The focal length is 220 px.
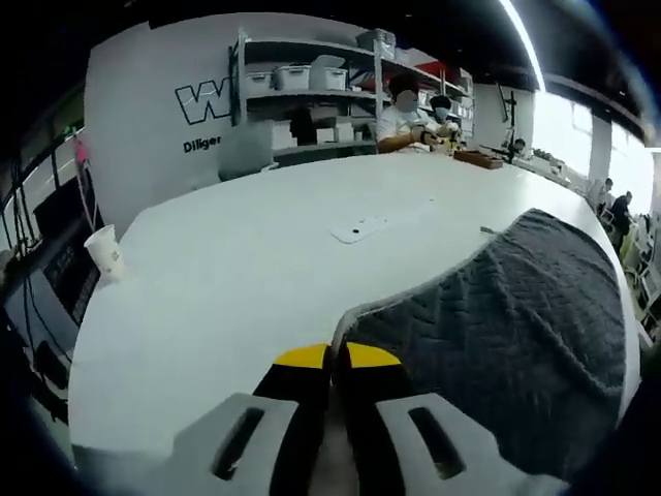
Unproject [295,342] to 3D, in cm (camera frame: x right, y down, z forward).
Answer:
(-3.3, 8.4, 17.8)

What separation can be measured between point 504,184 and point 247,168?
1.707m

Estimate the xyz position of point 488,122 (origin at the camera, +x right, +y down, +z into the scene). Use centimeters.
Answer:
(385.8, -312.2, 376.7)

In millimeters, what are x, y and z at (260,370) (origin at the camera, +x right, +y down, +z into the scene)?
(-60, 101, 152)

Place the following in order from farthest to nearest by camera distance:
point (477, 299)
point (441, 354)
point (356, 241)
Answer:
point (356, 241) > point (477, 299) > point (441, 354)

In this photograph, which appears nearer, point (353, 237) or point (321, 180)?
point (353, 237)

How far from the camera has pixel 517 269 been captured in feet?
0.721

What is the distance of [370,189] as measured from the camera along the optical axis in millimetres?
535

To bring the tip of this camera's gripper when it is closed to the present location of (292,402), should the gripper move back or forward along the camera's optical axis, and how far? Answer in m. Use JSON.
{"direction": "back", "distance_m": 0.065}

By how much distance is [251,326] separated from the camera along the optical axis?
0.630 feet

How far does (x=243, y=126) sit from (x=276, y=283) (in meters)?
1.881

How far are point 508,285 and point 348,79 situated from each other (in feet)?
11.648

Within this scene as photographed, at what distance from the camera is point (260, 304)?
217 millimetres

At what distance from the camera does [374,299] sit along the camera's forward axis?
219 millimetres

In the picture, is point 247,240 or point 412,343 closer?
point 412,343

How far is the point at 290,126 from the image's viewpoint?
2.310 m

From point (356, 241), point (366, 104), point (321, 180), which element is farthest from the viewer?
point (366, 104)

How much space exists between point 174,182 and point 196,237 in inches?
98.86

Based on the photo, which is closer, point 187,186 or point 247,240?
point 247,240

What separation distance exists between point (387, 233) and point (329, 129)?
2656 millimetres

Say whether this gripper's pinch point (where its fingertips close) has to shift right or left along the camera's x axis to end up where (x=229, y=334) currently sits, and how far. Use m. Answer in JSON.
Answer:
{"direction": "left", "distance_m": 0.098}

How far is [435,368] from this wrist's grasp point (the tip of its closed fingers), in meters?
0.096

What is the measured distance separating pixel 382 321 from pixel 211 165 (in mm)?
2831

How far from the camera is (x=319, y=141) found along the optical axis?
252.9 cm

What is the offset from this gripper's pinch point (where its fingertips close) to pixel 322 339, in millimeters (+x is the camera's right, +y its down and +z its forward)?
(-7, 31, 56)

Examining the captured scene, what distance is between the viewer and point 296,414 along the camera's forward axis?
5.4 centimetres

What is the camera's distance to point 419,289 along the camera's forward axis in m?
0.223
